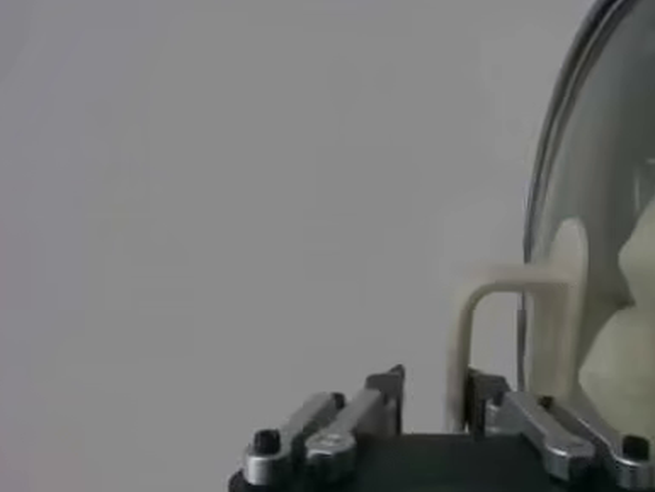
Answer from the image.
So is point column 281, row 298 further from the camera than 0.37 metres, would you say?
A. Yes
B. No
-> A
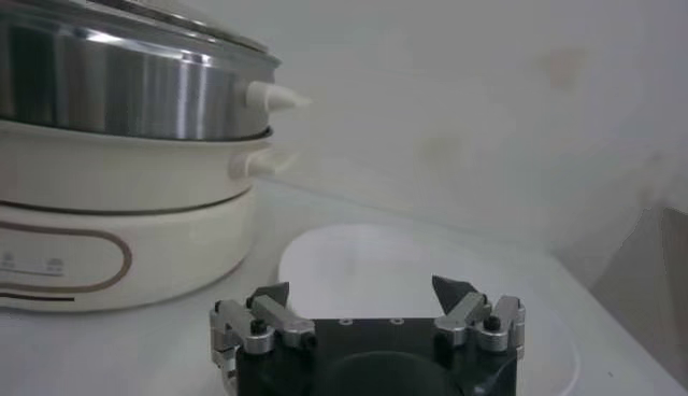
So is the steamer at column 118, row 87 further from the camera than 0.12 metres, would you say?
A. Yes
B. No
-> A
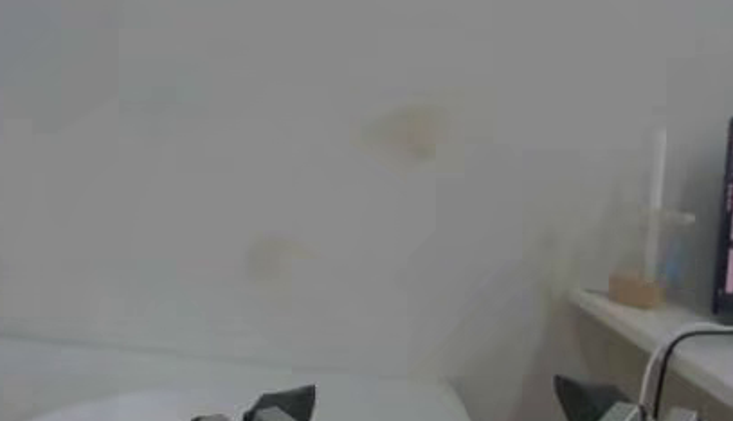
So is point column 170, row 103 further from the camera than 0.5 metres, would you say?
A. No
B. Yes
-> B
